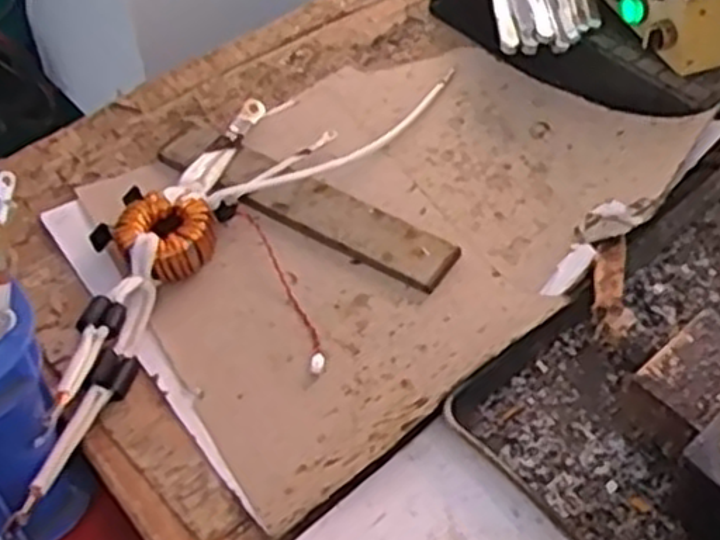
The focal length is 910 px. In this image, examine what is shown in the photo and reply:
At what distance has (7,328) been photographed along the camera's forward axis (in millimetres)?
561

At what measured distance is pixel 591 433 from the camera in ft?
2.113

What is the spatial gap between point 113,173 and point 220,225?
0.132 metres

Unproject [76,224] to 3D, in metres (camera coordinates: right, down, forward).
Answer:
(-0.251, -0.042, 0.831)

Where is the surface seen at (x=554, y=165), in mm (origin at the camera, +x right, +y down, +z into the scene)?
(184, -99, 847)

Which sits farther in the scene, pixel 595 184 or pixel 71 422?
pixel 595 184

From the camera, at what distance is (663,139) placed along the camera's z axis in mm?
808

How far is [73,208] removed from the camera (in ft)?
2.759

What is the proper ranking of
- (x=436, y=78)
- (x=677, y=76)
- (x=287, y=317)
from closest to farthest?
(x=287, y=317) → (x=677, y=76) → (x=436, y=78)

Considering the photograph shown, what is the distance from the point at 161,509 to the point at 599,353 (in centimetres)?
33.3

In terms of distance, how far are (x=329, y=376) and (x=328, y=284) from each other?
0.091 meters

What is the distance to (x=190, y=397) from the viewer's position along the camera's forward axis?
710 mm

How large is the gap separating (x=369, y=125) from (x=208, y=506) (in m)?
0.405

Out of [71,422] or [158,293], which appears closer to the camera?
[71,422]

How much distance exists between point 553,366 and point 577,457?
0.249ft

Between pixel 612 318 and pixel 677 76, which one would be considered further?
pixel 677 76

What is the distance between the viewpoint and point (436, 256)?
78.0 cm

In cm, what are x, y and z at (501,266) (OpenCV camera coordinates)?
(12.1, -0.3, 77.4)

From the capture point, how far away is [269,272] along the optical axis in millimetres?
786

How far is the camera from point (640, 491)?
61.2 centimetres

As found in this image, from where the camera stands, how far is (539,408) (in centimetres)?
66.0

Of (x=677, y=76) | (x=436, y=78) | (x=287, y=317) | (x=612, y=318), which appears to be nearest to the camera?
(x=612, y=318)

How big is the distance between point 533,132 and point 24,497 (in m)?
0.540
